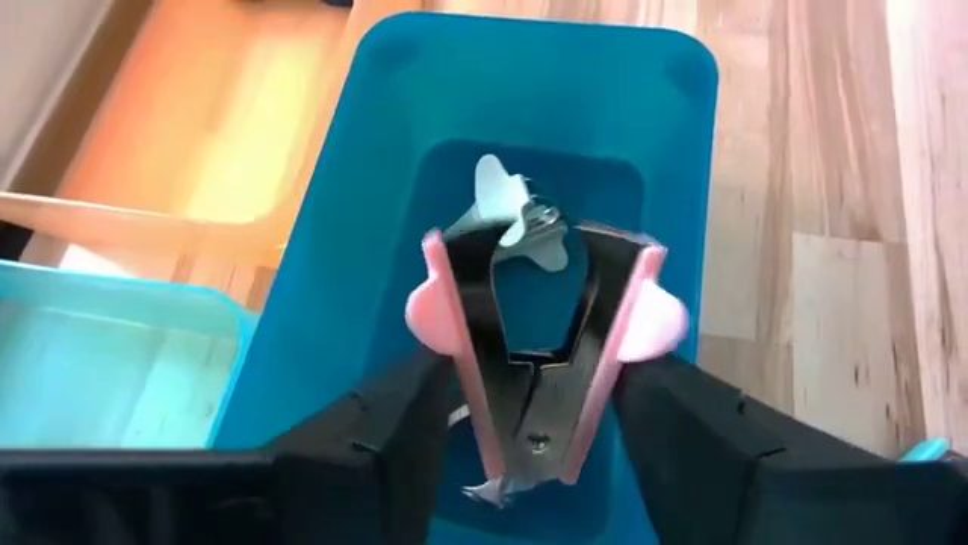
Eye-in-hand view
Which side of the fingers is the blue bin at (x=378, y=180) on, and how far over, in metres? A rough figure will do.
0.05 metres to the left

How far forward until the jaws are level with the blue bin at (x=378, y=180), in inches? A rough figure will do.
4 inches

